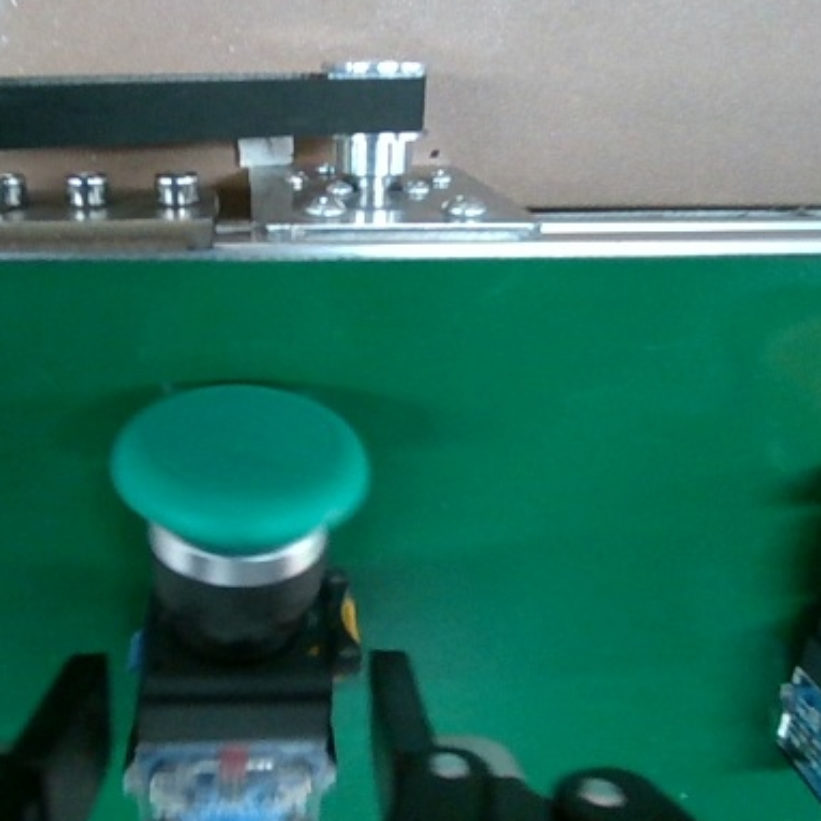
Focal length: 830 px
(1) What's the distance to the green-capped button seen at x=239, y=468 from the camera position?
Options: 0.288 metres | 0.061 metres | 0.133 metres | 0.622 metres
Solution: 0.133 metres
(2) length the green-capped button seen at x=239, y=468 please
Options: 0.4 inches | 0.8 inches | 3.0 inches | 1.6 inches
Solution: 1.6 inches
